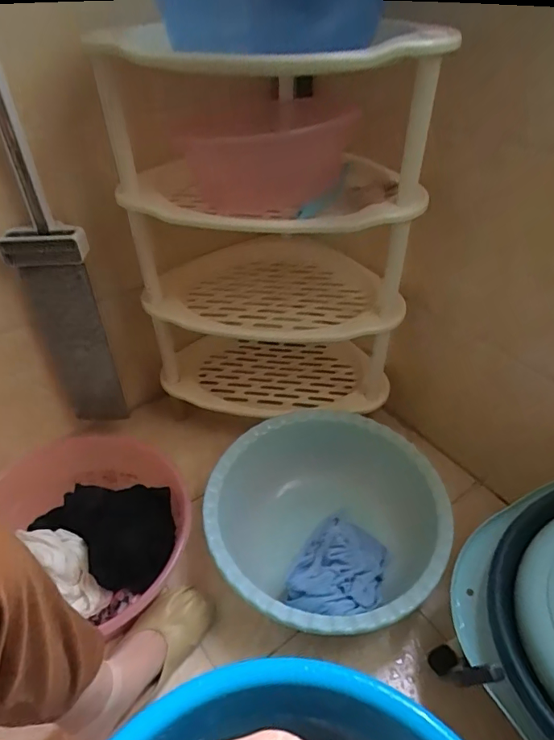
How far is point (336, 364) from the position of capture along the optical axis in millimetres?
1030

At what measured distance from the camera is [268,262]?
0.995 meters

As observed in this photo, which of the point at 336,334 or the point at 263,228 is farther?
the point at 336,334

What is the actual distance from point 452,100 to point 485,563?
0.610 meters

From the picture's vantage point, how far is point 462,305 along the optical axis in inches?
33.50

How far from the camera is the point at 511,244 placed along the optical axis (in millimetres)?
732

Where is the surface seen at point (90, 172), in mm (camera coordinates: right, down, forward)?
(-312, -330, 792)

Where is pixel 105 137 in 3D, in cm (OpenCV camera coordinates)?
(-23.7, -32.0, 65.1)

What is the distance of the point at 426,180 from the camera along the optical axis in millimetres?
720

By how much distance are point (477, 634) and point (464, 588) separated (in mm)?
54

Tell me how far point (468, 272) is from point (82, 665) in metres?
0.782

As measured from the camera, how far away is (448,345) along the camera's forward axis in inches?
36.06

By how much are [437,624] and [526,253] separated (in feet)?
1.905

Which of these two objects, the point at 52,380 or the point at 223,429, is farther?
the point at 223,429

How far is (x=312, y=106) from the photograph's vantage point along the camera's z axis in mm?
907

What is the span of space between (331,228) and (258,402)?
0.416m

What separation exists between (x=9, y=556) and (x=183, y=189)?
0.604 m

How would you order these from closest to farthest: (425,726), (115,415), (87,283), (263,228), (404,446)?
(425,726) < (263,228) < (87,283) < (404,446) < (115,415)

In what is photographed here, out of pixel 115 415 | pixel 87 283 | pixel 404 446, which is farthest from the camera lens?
pixel 115 415

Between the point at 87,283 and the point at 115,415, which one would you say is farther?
the point at 115,415

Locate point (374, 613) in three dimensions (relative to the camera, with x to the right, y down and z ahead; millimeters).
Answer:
(128, 320, 622)

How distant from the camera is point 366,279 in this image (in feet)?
2.973

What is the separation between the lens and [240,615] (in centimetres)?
75.6
